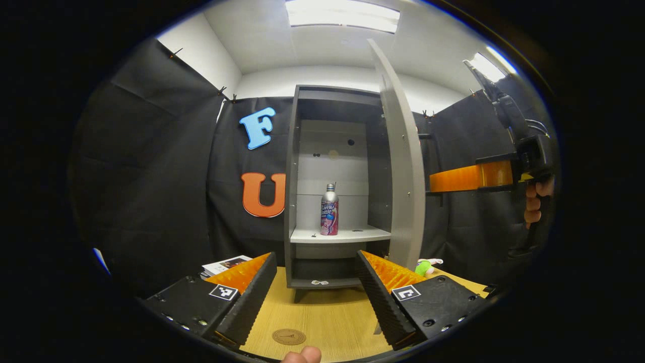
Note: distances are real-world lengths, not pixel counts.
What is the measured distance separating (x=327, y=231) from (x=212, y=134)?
0.981 metres

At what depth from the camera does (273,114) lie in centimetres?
102.5

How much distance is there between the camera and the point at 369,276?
10.3 cm

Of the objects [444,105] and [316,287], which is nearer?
[316,287]

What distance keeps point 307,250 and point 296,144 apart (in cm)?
51.6

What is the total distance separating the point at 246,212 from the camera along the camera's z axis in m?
0.830

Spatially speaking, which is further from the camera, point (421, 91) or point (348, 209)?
point (421, 91)

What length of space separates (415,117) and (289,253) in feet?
4.332

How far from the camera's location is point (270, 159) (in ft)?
3.033

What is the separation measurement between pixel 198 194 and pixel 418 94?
2158 millimetres

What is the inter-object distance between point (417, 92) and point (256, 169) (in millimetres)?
1783

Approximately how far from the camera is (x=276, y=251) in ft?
2.636

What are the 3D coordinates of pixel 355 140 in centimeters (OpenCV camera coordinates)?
(17.1, -24.5, 78.3)

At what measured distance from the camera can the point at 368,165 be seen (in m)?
0.747

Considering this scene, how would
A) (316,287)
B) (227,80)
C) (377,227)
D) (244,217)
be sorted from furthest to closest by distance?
1. (227,80)
2. (244,217)
3. (377,227)
4. (316,287)

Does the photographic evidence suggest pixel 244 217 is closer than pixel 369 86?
Yes

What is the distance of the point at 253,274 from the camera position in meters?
0.099

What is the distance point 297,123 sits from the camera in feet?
1.787

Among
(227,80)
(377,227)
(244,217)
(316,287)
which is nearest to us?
(316,287)

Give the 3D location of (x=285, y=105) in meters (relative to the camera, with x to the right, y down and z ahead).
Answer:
(-0.271, -0.661, 1.067)

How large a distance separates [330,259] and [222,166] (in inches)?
33.35

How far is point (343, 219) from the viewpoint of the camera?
718 mm

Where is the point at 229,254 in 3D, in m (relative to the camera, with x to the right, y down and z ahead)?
(-0.569, 0.503, 0.781)
